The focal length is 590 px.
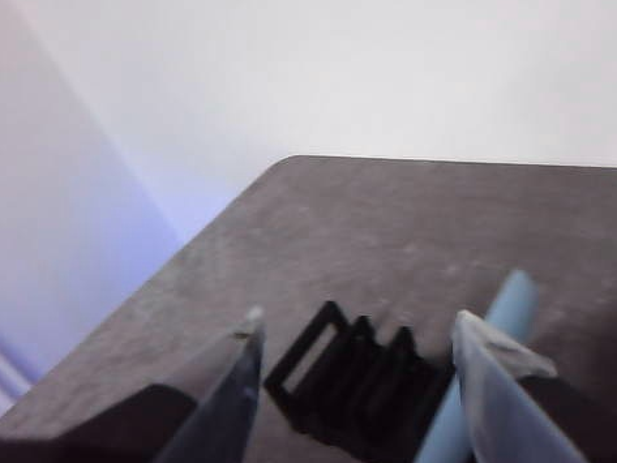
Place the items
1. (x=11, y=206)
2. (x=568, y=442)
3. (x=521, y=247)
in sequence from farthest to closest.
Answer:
(x=11, y=206) → (x=521, y=247) → (x=568, y=442)

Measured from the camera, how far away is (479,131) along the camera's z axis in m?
0.842

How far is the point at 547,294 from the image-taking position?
2.041ft

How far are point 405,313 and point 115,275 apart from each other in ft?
3.869

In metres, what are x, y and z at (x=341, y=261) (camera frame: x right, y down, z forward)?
(0.046, 0.042, 0.824)

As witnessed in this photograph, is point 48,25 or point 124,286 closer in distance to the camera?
point 48,25

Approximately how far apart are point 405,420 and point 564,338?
178 mm

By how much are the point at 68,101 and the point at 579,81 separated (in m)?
1.215

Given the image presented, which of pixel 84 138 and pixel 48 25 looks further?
pixel 84 138

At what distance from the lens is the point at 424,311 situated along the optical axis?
684 mm

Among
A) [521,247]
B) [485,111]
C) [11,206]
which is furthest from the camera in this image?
[11,206]

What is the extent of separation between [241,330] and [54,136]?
152.1 centimetres

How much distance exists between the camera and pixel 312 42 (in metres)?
0.930

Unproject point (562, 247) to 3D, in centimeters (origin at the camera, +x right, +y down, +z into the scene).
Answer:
(29.6, 1.9, 66.4)

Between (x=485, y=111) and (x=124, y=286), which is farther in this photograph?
(x=124, y=286)

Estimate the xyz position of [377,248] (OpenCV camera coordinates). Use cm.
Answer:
(9.6, 2.4, 81.1)

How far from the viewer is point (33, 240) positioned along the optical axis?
1.542m

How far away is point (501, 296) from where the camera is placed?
40.7 cm

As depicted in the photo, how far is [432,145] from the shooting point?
0.919 metres

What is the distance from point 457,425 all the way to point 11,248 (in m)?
1.411

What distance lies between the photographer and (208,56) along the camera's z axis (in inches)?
43.81

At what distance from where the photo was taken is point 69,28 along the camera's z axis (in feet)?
4.363

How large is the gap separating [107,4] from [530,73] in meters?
0.851
